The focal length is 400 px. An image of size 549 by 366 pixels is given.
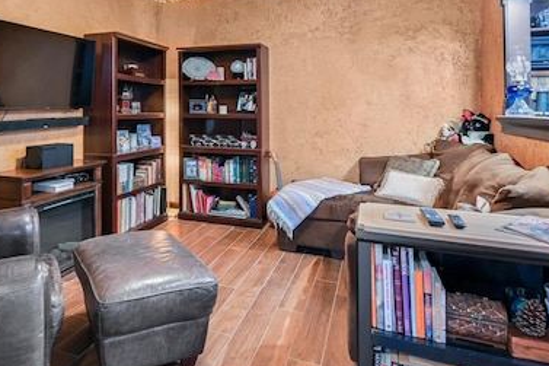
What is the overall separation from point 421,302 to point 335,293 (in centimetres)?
135

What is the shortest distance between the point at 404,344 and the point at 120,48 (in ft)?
11.5

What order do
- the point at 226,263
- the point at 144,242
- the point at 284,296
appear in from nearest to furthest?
the point at 144,242, the point at 284,296, the point at 226,263

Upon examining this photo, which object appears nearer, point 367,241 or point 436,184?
point 367,241

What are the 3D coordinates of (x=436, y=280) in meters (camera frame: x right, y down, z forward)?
(0.53, 0.33, 1.49)

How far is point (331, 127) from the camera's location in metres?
4.35

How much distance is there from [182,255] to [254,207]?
2.26 metres

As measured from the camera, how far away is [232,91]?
14.6 ft

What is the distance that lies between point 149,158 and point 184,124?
0.55m

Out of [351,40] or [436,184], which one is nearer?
[436,184]

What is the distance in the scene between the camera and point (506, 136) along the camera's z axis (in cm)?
328

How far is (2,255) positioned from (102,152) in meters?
1.66

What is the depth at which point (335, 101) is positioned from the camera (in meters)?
4.31

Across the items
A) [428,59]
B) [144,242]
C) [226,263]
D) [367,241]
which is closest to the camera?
[367,241]

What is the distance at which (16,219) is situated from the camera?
6.28ft

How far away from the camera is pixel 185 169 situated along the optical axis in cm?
434

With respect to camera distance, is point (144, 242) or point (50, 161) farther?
point (50, 161)

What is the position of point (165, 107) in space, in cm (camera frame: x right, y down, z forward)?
(-127, -88, 440)

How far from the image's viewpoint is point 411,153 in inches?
167

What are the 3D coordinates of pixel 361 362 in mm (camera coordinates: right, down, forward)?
(290, 625, 1518)

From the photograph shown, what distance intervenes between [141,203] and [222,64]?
1780 millimetres

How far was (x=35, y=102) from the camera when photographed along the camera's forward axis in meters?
2.65

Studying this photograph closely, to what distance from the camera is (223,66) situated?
14.3 feet
